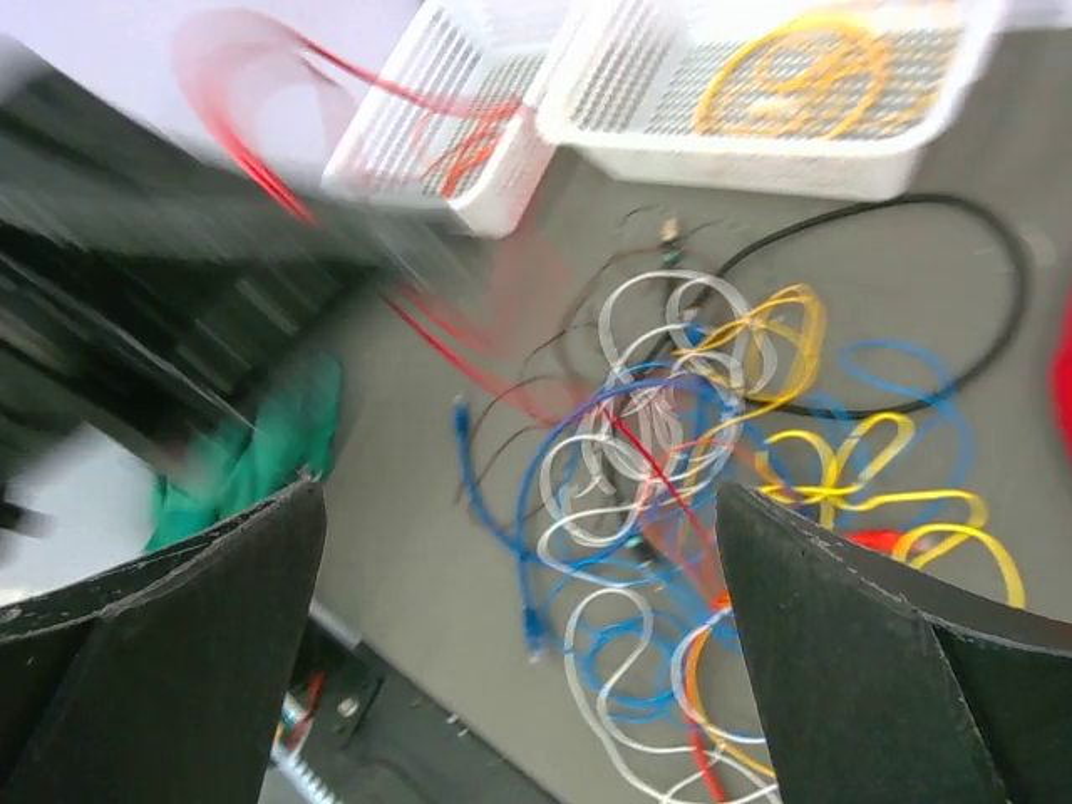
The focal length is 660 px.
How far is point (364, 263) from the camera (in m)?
0.16
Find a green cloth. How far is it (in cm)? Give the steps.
Location: (240, 464)
Edge pixels: (156, 527), (339, 405)
Span in pixels = sqrt((339 - 156)^2 + (527 - 405)^2) = 220 px
Actual span: about 24.2 cm
Depth = focal length * actual span / span in pixels = 660 * 24.2 / 220 = 72.6 cm
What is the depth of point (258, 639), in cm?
11.2
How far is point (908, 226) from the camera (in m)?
0.51
